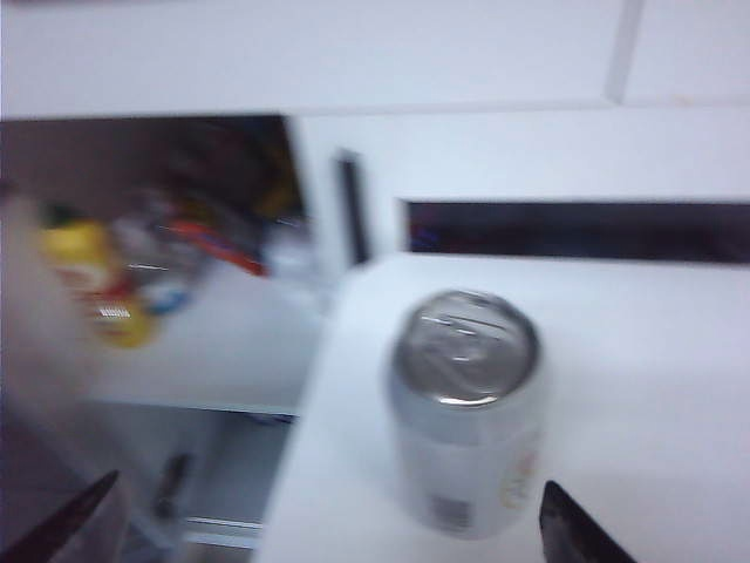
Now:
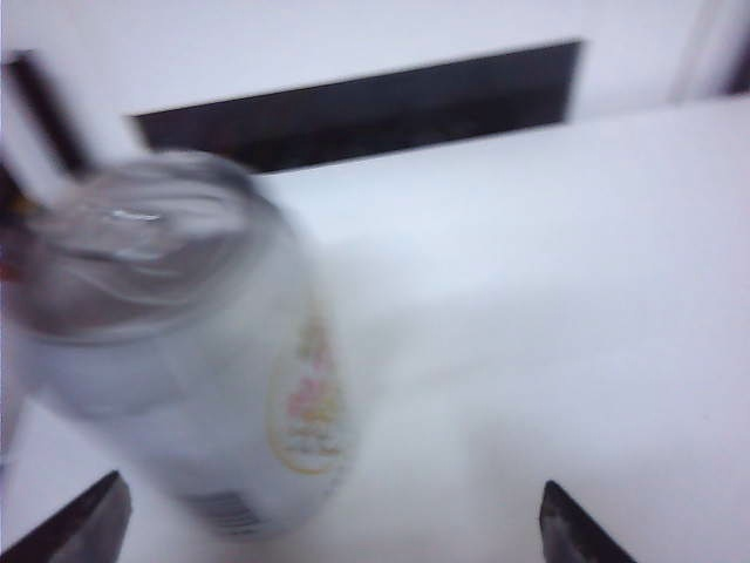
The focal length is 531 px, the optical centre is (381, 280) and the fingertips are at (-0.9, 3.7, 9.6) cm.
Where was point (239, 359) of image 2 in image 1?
[508, 435]
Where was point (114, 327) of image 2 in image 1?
[446, 395]
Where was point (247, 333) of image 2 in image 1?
[518, 422]
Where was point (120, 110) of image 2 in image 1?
[395, 194]
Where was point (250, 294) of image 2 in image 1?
[523, 398]
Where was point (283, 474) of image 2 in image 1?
[497, 505]
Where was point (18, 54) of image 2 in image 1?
[350, 156]
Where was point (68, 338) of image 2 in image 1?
[423, 393]
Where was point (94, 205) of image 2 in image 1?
[431, 316]
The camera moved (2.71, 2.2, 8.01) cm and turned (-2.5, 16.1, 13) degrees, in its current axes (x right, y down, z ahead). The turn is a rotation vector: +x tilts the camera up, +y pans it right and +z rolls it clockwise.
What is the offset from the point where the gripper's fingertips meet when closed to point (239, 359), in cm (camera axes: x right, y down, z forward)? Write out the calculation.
Same point in image 1: (508, 435)
Lens distortion: small
Without the rotation = (508, 435) rotated by (2.5, -16.1, -13) degrees = (385, 391)
Disparity in x = 385 − 239 = 146 px
Pixels from centre = 385 − 381 = 4 px
Depth = (focal length × move right − pixels from centre × move ahead) ÷ disparity = (531 × 2.71 − 4 × 8.01) ÷ 146 = (1439.01 − 32.04) ÷ 146 = 1406.97 ÷ 146 = 9.6 cm
Right of the camera = (x − centre x) × depth ÷ focal length = (239 − 381) × 9.6 ÷ 531 = -2.6 cm
Down from the camera = (y − centre y) × depth ÷ focal length = (359 − 280) × 9.6 ÷ 531 = 1.4 cm
From the fingertips = (right, down, depth) − fingertips = (-2.6, 1.4, 9.6) − (-0.9, 3.7, 9.6) = (-1.7, -2.3, 0.0) cm
Is that point where the fingertips would close? no
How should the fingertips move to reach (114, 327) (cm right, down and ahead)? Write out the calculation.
Same point in image 1: (446, 395)
Lens distortion: small
Without the rotation = (446, 395) rotated by (2.5, -16.1, -13) degrees = (319, 370)
Disparity in x = 319 − 114 = 205 px
Pixels from centre = 319 − 381 = -62 px
Depth = (focal length × move right − pixels from centre × move ahead) ÷ disparity = (531 × 2.71 − (-62) × 8.01) ÷ 205 = (1439.01 − (-496.62)) ÷ 205 = 1935.63 ÷ 205 = 9.4 cm
Right of the camera = (x − centre x) × depth ÷ focal length = (114 − 381) × 9.4 ÷ 531 = -4.7 cm
Down from the camera = (y − centre y) × depth ÷ focal length = (327 − 280) × 9.4 ÷ 531 = 0.8 cm
From the fingertips = (right, down, depth) − fingertips = (-4.7, 0.8, 9.4) − (-0.9, 3.7, 9.6) = (-3.8, -2.9, -0.2) cm
Is that point where the fingertips would close? no
